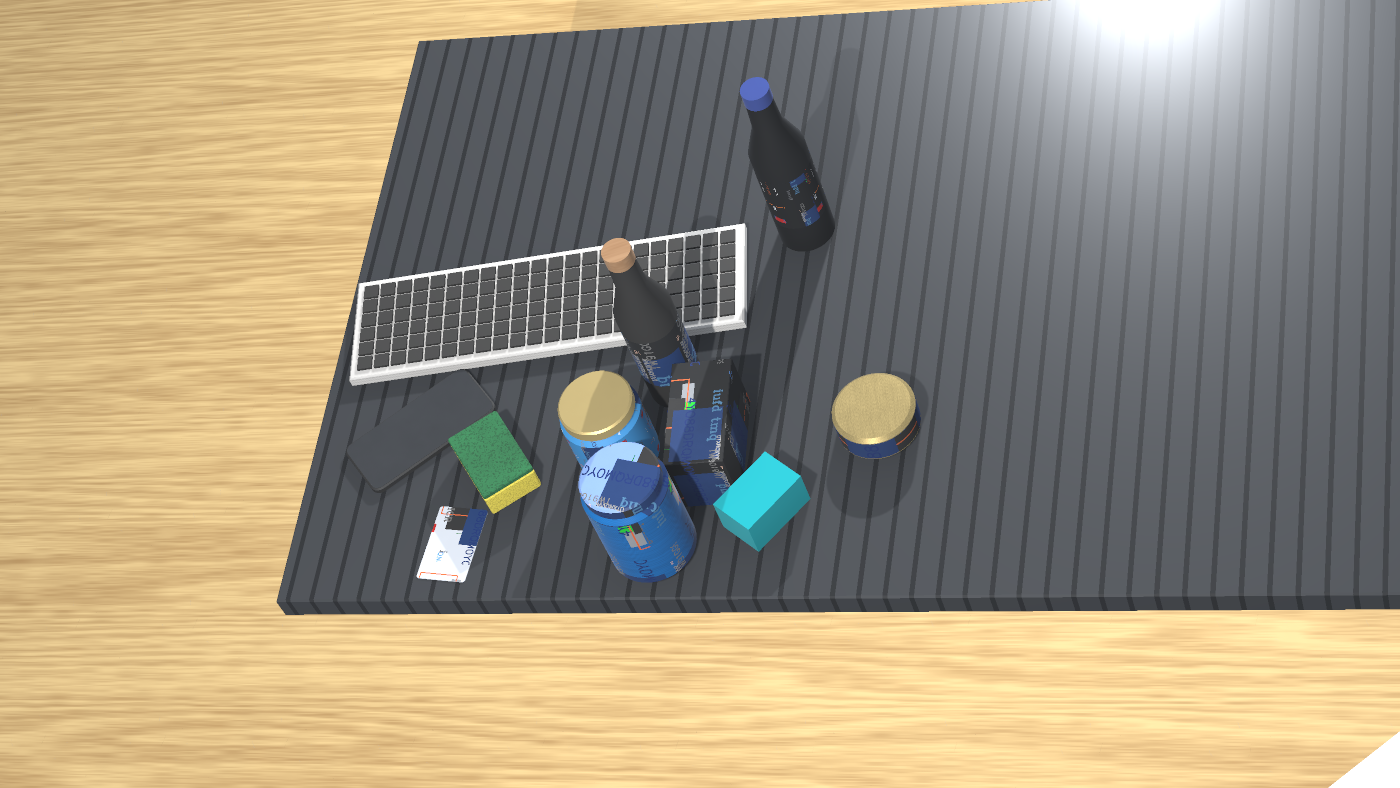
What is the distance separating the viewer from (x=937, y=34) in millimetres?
3270

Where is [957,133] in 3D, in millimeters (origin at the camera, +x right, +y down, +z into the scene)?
(273, -277, 3183)

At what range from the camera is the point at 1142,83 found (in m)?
3.16

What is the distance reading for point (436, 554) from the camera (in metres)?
3.05

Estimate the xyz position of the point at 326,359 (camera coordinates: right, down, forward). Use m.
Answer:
(-0.532, -0.049, 4.266)

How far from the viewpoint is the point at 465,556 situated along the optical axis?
9.959ft

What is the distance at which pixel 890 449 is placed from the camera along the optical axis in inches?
116.43

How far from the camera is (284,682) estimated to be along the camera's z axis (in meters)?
3.97

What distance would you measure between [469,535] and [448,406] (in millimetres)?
163

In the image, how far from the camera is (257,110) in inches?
180.59

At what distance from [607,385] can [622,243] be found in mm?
158

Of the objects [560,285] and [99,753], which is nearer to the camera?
[560,285]

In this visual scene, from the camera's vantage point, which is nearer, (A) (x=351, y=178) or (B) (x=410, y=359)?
(B) (x=410, y=359)

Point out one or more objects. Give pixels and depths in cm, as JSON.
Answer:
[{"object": "bottle", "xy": [646, 320], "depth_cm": 295.8}, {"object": "phone", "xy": [419, 430], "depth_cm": 313.4}]

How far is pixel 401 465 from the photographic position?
3.11 meters

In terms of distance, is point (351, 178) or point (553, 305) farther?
point (351, 178)

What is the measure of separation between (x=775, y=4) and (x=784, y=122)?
1441 mm

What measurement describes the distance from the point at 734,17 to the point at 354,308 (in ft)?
4.37
